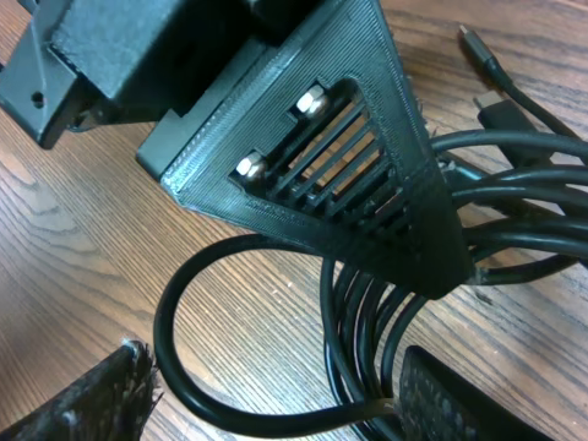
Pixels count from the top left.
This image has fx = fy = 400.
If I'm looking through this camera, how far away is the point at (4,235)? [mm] Roughly 353 millimeters.
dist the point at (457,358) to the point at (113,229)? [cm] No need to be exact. Roughly 25 centimeters.
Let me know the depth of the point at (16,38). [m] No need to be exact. Roughly 0.38 meters.
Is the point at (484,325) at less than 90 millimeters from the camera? No.
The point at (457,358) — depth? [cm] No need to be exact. Roughly 20 centimeters.
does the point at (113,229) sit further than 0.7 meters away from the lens No.
